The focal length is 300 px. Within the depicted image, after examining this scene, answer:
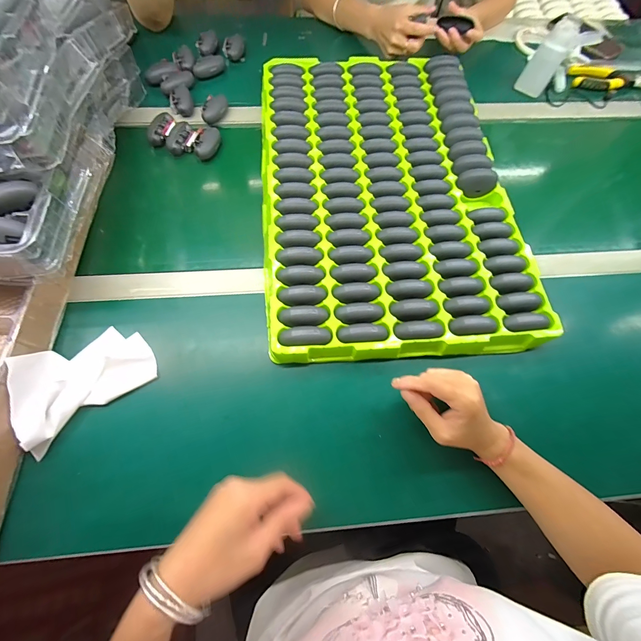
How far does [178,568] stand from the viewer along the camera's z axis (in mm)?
232

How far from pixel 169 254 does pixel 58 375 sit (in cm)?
30.2

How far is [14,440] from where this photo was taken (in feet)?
1.08

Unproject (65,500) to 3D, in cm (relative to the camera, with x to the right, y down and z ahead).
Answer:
(-28.5, 20.1, 33.5)

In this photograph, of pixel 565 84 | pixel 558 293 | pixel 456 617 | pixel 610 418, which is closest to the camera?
pixel 456 617

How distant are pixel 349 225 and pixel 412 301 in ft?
0.51

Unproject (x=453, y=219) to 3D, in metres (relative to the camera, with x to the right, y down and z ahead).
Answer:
(0.211, -0.161, 0.475)

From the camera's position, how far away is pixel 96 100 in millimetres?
412

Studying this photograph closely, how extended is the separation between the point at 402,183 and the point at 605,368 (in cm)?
41.9

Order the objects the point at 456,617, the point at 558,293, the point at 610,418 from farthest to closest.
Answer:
1. the point at 558,293
2. the point at 610,418
3. the point at 456,617

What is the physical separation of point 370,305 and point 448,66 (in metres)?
0.49

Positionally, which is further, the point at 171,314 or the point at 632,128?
the point at 632,128

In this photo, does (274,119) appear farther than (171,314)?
Yes

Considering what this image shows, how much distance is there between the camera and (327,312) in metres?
0.40

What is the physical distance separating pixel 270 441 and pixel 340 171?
43.1 centimetres

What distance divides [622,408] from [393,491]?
36.1cm

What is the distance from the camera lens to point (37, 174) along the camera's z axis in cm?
33.7

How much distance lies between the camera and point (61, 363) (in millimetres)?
380

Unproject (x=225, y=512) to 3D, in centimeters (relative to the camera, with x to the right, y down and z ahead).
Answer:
(-8.0, 16.2, 25.2)

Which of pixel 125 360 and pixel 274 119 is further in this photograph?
pixel 274 119

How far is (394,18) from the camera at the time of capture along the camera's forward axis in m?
0.56

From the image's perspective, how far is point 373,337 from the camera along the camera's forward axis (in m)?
0.39

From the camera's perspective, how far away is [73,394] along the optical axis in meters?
0.37
